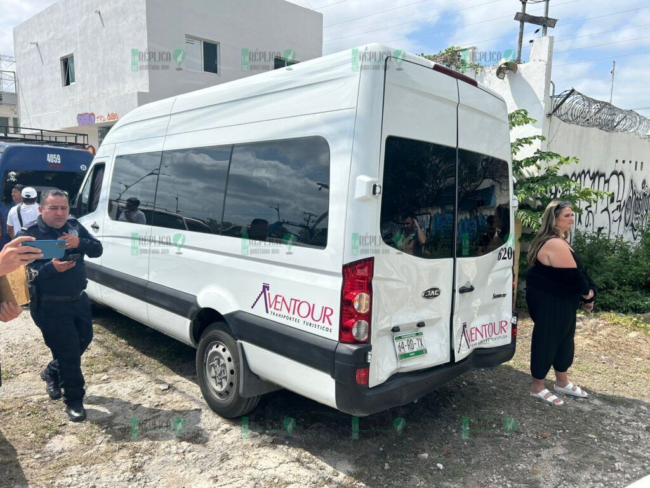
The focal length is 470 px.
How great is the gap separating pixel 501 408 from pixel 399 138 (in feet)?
8.61

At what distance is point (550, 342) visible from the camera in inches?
164

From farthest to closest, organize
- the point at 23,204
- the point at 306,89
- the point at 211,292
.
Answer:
the point at 23,204 > the point at 211,292 > the point at 306,89

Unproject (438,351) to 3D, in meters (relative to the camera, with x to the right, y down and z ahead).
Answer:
(0.79, 0.74, 3.25)

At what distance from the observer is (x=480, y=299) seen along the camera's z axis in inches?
142

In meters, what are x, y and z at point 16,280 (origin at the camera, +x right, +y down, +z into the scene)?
(-2.02, 0.24, 3.07)

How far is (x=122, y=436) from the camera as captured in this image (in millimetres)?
3496

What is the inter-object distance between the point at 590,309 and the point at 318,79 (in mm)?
3178

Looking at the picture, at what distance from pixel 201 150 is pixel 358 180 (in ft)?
5.83

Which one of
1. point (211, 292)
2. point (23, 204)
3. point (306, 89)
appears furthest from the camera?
point (23, 204)

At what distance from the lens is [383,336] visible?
2.92 metres

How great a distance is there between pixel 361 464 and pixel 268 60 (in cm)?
1622

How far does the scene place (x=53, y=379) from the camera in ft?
13.3

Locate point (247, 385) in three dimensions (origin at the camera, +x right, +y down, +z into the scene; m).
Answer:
(-0.57, 1.04, 3.45)

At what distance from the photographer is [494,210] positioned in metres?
3.79

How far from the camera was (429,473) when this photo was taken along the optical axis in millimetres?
3121

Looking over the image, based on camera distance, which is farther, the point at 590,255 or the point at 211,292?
the point at 590,255

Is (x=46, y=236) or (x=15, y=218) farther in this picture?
(x=15, y=218)

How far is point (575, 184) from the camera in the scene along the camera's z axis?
6602 mm

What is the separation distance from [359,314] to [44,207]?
2.63m

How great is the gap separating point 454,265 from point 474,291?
35 cm

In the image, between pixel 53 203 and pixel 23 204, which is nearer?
pixel 53 203

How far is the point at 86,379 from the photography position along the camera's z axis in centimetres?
447
